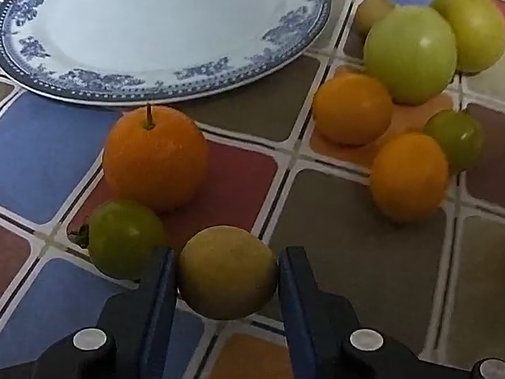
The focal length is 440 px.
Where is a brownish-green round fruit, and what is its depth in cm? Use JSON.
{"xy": [119, 237], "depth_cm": 13.9}
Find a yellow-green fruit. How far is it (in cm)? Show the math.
Pixel: (225, 269)
Edge pixels: (227, 226), (227, 319)
Apparent size = 319 - 226 = 93 px
Real size ≈ 2.6 cm
Distance = focal length · real size / apparent size = 440 · 2.6 / 93 = 12.3 cm
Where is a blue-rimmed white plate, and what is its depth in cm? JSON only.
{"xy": [155, 13], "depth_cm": 26.4}
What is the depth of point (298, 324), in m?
0.089
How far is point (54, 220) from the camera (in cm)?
16.9
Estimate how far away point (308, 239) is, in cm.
16.2
